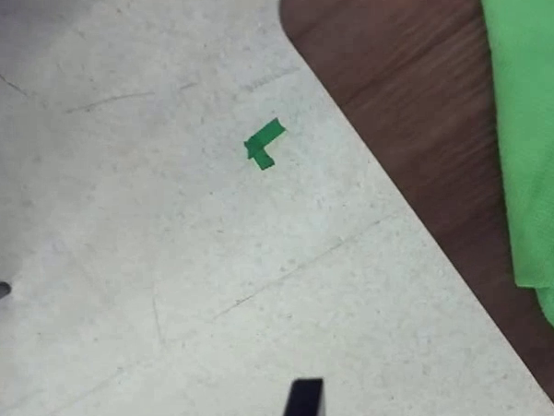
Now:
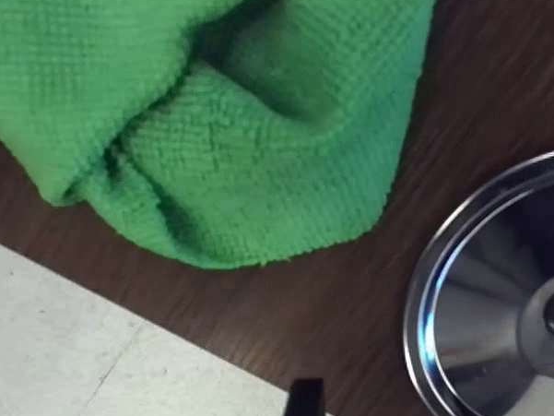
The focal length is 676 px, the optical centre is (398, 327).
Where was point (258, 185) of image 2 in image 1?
out of view
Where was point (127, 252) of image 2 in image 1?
[527, 315]
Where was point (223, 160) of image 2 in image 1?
out of view
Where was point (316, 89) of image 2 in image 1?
out of view
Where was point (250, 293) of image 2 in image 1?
out of view
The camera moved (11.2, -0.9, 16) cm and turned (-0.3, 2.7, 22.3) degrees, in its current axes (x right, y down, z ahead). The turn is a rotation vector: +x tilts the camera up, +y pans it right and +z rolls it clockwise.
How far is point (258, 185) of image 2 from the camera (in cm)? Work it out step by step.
Match in image 1: out of view, so can't triangulate
Depth ≈ 14.8 cm
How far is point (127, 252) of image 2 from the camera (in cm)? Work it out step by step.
Match in image 1: (527, 315)
Lens distortion: small
With the camera's turn undone = (527, 315) rotated by (0.3, -2.7, -22.3) degrees = (480, 270)
Parallax in x = 480 − 127 = 353 px
Pixels from centre = 480 − 398 = 82 px
Depth = (focal length × move right − pixels from centre × move ahead) / parallax = (676 × 11.2 − 82 × 16) / 353 = (7571.2 − 1312) / 353 = 6259.2 / 353 = 17.7 cm
